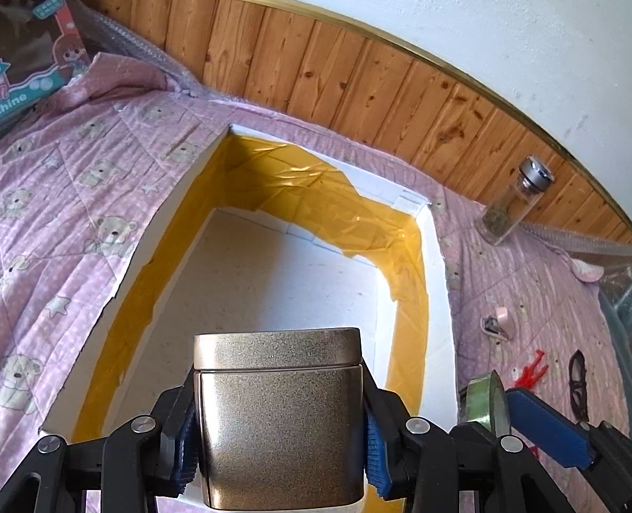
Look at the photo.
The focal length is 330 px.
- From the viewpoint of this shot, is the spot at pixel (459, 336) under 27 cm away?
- No.
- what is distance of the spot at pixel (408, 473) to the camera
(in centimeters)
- Roughly 6.5 cm.
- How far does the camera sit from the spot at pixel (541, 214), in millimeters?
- Close to 677 mm.
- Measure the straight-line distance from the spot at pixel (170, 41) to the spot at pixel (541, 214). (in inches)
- ~35.6 in
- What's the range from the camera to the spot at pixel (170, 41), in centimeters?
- I'd say 49.7 cm.
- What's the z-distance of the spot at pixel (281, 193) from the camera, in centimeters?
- The camera is 35.2 cm from the spot at pixel (281, 193).
